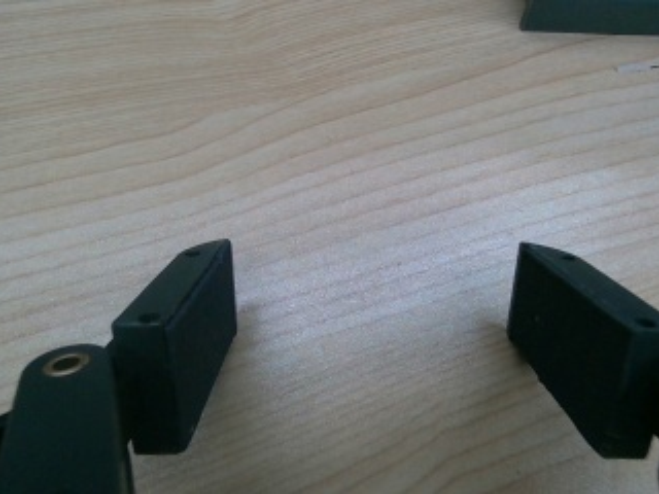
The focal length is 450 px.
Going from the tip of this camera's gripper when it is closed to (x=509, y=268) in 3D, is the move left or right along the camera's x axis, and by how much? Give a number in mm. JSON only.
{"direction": "right", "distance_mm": 39}

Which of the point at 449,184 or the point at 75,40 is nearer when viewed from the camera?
the point at 449,184

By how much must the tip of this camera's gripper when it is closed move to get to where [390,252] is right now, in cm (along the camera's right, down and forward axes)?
(0.7, -0.6, 1.0)

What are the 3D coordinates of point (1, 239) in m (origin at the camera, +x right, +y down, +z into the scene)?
(-0.091, -0.002, 0.124)

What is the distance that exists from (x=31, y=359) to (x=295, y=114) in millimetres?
102

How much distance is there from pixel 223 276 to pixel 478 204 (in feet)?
0.262

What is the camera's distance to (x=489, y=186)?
0.440ft

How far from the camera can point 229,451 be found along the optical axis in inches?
3.92

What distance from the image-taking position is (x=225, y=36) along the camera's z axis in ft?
0.542

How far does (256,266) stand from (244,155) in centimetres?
3.9

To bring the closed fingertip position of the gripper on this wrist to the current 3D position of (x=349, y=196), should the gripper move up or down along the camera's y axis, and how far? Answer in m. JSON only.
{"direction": "up", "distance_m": 0.022}

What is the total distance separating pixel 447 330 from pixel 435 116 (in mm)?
73

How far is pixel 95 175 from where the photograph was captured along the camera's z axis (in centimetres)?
13.5

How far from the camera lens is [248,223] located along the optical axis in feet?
0.419

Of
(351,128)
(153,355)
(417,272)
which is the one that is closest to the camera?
(153,355)

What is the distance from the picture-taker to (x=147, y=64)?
0.158 metres

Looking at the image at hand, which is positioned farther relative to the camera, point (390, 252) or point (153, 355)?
point (390, 252)

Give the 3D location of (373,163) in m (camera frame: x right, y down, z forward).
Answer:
(0.014, -0.026, 0.138)

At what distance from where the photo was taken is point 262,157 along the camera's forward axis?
0.455 ft

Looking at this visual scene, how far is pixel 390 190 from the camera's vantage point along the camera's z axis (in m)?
0.133

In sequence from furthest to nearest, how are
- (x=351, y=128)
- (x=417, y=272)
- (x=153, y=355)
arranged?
(x=351, y=128), (x=417, y=272), (x=153, y=355)

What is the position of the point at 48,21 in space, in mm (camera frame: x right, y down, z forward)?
(-106, -85, 168)

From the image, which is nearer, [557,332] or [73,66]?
[557,332]

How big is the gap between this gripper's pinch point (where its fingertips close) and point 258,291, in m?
0.030

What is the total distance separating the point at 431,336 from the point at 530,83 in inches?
3.97

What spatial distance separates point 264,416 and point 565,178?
0.110 m

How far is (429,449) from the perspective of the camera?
100mm
